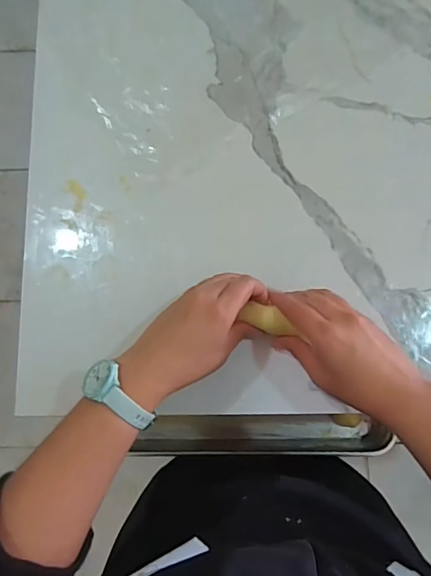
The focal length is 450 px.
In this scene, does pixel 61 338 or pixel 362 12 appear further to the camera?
pixel 362 12

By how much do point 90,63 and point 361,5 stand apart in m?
0.296

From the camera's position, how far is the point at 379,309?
43.4 cm

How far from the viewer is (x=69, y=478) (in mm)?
319

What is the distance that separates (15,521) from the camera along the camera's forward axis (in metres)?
0.292

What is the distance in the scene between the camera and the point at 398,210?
455mm

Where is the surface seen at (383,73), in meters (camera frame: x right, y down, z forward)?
(0.174, -0.222, 0.482)

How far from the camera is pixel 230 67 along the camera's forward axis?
485 millimetres

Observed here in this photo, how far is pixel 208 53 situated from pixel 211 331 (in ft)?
1.024

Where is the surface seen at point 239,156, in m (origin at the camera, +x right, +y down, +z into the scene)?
(0.024, -0.134, 0.468)

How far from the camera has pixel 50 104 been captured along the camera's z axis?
0.474 m

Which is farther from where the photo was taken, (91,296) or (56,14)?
(56,14)

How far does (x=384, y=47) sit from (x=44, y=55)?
360 millimetres

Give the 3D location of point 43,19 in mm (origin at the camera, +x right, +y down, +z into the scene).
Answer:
(-188, -291, 495)

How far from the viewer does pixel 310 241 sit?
0.453 meters

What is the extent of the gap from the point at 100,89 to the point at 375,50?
292mm

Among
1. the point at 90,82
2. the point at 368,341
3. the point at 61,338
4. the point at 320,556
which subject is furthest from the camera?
the point at 90,82

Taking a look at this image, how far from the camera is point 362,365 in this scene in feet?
1.118

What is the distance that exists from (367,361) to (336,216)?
17.0 centimetres

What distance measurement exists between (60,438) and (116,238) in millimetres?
203

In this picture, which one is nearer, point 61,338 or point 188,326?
point 188,326

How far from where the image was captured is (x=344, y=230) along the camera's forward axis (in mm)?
451

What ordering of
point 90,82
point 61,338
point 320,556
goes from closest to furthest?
point 320,556 < point 61,338 < point 90,82
